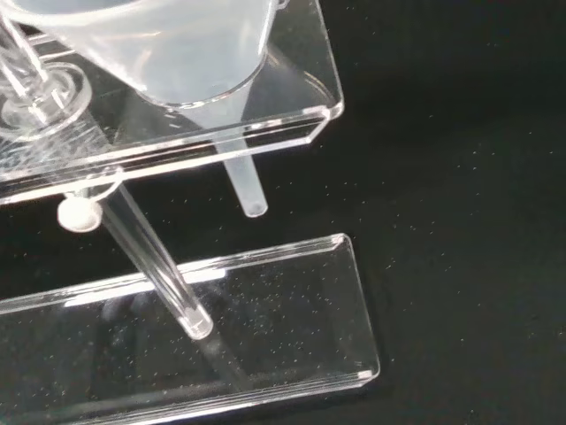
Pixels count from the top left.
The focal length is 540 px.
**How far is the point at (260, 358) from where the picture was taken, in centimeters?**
roughly 30.7 cm

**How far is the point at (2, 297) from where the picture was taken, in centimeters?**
roughly 37.0 cm

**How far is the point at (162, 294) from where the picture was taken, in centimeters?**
roughly 28.2 cm

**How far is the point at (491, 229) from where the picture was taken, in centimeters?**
roughly 33.5 cm

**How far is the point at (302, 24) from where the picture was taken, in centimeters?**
roughly 18.1 cm

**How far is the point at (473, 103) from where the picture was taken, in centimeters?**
roughly 40.3 cm

